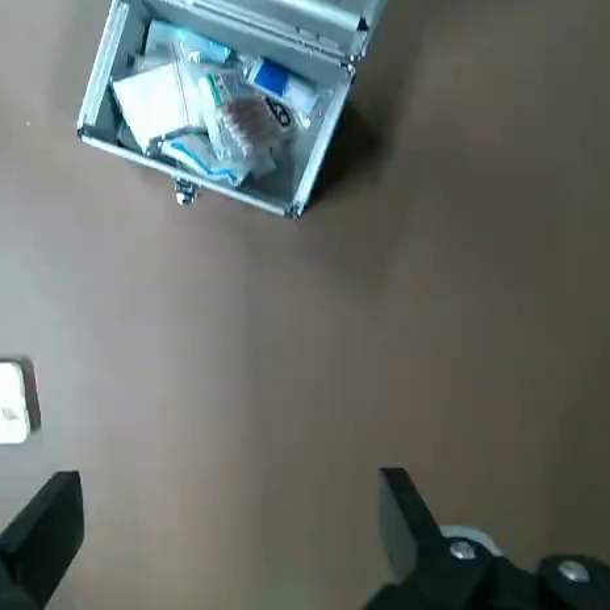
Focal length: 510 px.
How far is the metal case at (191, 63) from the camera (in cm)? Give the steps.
Actual size ~ 25.0 cm
Edge pixels: (101, 37), (342, 107)
Size in pixels = sqrt((342 - 101)**2 + (107 - 37)**2) = 251 px
Depth = focal length * actual size / size in pixels = 510 * 25.0 / 251 = 50.8 cm
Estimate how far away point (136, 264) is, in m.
0.660
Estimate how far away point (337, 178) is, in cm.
62.5
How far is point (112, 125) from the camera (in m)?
0.570
